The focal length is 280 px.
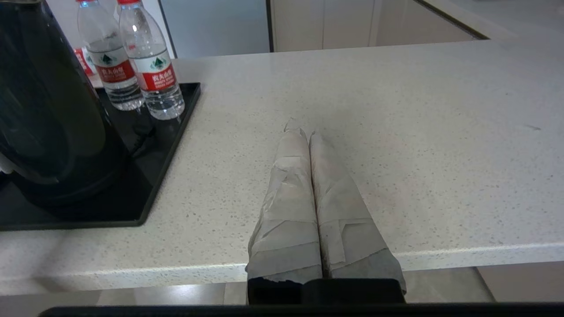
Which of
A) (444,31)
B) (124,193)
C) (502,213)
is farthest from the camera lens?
(444,31)

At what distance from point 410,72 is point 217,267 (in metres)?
0.517

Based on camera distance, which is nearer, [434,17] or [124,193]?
[124,193]

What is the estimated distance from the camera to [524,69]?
0.550m

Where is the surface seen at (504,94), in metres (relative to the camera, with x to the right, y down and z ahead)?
(0.391, -0.115, 0.488)

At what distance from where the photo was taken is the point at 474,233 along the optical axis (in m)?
0.298

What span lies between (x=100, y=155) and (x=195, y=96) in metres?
0.213

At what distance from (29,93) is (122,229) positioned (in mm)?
173

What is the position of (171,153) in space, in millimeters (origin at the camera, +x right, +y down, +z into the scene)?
(-165, -9, 422)

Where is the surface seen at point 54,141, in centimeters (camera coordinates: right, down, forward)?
(-26.3, -2.2, 32.4)

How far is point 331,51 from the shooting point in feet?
2.224

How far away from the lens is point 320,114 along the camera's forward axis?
48.0 centimetres

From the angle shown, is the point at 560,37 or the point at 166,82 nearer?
the point at 166,82

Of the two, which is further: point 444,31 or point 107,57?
point 444,31

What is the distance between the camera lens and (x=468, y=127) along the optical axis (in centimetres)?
42.8

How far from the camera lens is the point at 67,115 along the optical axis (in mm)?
323

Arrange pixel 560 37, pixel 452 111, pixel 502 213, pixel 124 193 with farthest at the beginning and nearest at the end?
pixel 560 37, pixel 452 111, pixel 124 193, pixel 502 213

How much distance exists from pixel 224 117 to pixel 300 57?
0.930 ft

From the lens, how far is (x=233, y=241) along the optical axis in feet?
1.031

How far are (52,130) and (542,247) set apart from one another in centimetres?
54.4

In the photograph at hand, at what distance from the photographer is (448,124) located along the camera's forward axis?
1.434 feet

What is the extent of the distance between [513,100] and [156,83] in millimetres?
607

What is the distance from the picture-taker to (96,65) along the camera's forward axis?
49.0 centimetres
